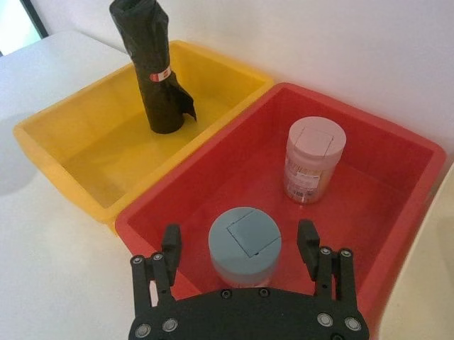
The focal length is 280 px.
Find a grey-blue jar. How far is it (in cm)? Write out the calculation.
Position in the image: (245, 256)
Opposite edges: (208, 246), (281, 246)
Span in pixels = 281 - 208 = 73 px
Physical span ≈ 4.7 cm
Depth = focal length * physical span / span in pixels = 280 * 4.7 / 73 = 18.0 cm
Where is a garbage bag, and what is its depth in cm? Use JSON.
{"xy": [157, 78], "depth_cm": 30.5}
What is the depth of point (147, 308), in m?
0.12
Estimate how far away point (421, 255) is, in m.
0.26
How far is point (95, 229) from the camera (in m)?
0.29
